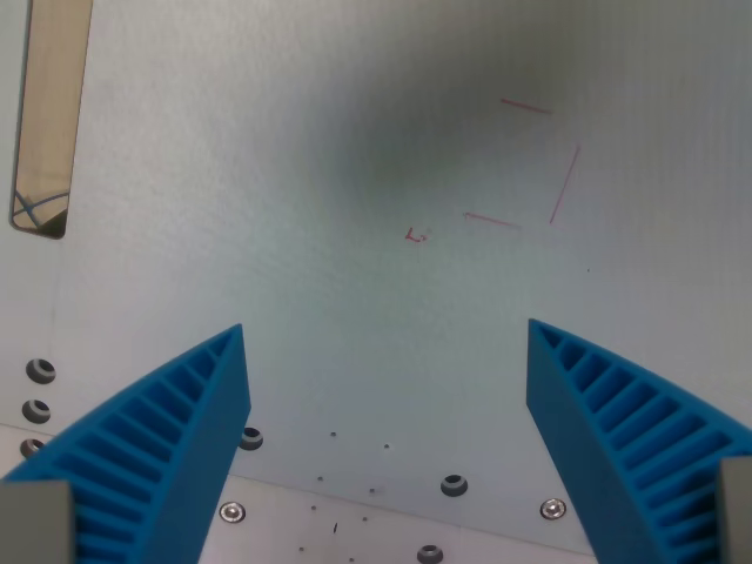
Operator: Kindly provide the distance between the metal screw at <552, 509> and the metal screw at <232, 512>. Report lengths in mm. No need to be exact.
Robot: 219 mm or so.
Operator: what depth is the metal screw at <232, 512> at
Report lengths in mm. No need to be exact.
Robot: Roughly 489 mm.
